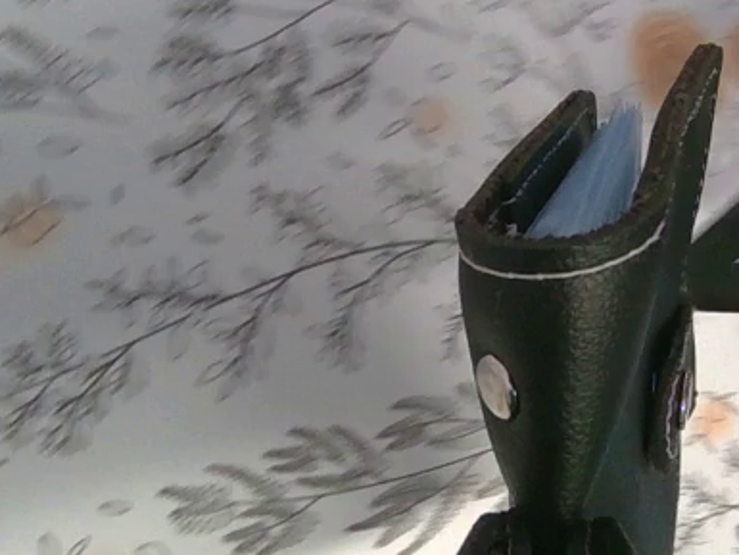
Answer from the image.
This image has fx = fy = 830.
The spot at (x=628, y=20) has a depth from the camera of 25 centimetres.
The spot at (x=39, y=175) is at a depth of 18 centimetres.
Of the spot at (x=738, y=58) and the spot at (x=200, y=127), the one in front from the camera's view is the spot at (x=200, y=127).
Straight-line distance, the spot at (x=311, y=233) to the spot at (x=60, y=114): 6 centimetres.
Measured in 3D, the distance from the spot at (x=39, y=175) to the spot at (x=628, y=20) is 17 centimetres.
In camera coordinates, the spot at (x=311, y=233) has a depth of 20 centimetres.
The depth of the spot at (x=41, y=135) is 19 centimetres.
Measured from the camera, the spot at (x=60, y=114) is 19 centimetres away.
